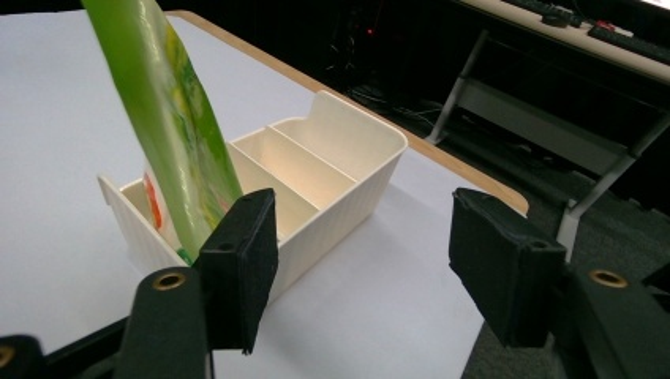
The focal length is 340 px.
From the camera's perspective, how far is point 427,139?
193.2 centimetres

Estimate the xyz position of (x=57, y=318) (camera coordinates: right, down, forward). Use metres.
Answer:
(-0.192, 0.090, 0.236)

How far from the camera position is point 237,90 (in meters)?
0.522

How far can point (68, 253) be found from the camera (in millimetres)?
272

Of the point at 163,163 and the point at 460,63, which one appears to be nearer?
the point at 163,163

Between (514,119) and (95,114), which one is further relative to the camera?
(514,119)

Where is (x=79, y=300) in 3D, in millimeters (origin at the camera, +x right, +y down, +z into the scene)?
(-186, 81, 248)

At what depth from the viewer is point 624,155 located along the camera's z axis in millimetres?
1461

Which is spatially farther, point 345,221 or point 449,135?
point 449,135

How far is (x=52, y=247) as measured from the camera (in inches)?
10.73

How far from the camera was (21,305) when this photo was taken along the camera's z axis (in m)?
0.237

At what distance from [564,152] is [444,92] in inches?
32.86

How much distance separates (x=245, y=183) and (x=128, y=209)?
12.2 centimetres

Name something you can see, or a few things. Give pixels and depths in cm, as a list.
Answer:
- pouch [169, 119]: 14.0 cm

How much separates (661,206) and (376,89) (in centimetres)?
173.9

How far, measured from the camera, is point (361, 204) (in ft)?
1.034

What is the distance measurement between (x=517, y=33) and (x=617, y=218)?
4.509 ft

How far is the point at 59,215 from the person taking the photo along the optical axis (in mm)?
294
